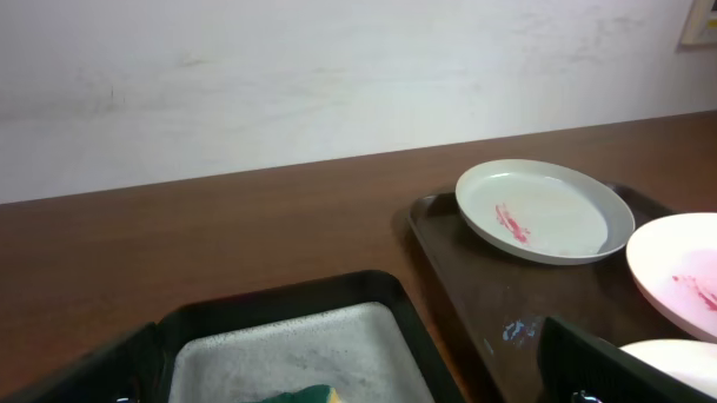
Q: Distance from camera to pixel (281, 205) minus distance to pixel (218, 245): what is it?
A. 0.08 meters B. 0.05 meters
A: A.
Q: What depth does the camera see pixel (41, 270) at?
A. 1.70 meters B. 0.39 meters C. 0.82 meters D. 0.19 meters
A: B.
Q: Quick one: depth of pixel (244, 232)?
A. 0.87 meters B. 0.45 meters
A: B.
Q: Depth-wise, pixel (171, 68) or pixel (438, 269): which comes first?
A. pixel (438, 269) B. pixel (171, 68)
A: A.
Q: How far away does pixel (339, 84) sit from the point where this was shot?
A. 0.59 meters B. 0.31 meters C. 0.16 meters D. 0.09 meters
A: A.
